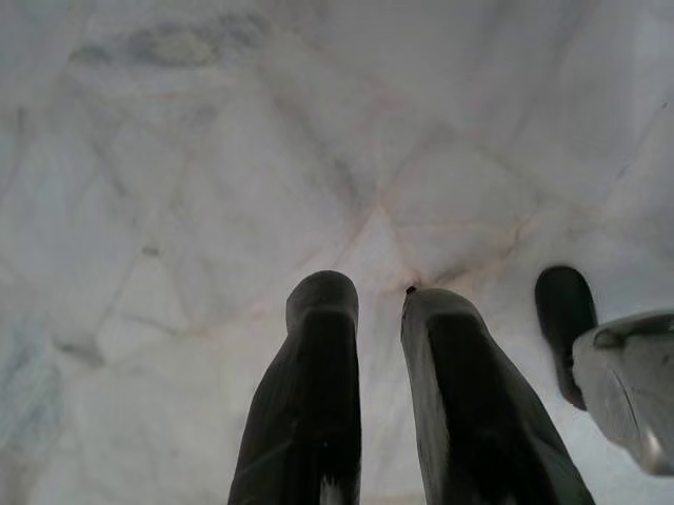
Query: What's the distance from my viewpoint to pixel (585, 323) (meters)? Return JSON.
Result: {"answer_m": 0.521}
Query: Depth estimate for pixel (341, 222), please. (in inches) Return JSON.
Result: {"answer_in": 27.3}
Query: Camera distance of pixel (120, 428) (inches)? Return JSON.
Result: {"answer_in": 32.7}
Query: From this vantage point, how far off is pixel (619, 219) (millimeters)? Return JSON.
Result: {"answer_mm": 582}
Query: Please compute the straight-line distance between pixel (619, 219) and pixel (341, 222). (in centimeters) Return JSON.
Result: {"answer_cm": 39.5}
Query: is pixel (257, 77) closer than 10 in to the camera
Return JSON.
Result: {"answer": false}
